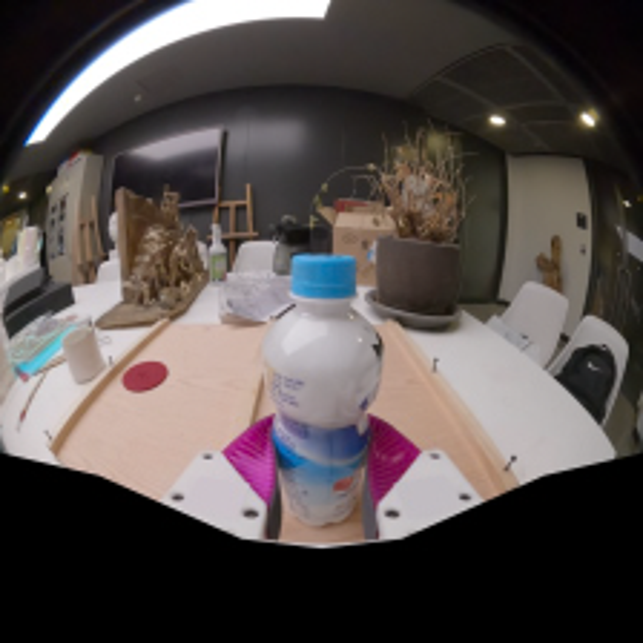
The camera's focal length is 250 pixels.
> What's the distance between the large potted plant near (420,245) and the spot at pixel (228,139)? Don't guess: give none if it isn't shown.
258cm.
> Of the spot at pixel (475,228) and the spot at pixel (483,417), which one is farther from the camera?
The spot at pixel (475,228).
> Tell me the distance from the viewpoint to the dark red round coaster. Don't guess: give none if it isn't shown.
33cm.
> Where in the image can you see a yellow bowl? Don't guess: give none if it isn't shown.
none
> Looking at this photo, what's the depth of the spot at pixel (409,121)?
209cm.
